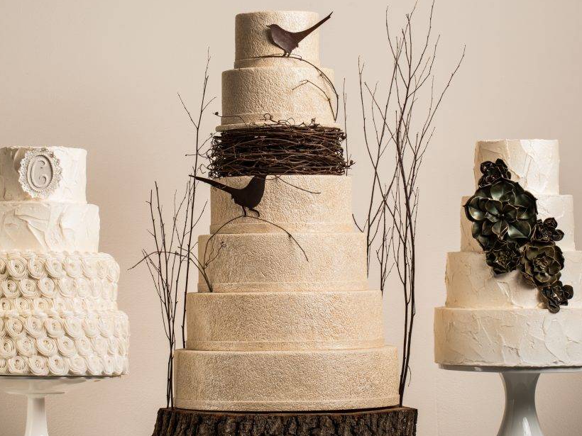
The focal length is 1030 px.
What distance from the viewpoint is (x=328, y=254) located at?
2.59 meters

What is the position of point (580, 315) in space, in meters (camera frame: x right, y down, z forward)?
(0.73, 0.25, 2.61)

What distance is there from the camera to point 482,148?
8.90 ft

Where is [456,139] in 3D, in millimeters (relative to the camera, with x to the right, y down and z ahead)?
(534, -255, 3338)

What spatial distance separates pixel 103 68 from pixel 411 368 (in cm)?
136

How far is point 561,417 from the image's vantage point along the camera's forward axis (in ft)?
10.9

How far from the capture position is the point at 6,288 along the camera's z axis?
2.49 metres

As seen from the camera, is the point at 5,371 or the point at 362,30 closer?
the point at 5,371

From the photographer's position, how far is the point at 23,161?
101 inches

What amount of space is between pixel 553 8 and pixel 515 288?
3.88 feet

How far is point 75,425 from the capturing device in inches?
125

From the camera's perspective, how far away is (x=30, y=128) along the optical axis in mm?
3224

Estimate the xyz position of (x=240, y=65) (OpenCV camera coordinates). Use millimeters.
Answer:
(-133, -400, 2694)

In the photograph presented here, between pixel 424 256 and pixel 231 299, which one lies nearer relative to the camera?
pixel 231 299

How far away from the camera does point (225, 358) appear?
251 centimetres

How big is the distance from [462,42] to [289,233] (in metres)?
1.14

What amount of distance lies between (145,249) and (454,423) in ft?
3.70

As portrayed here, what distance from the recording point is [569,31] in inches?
133

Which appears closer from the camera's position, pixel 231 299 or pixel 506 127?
pixel 231 299

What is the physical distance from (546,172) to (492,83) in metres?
0.74

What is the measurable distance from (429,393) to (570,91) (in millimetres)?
1084
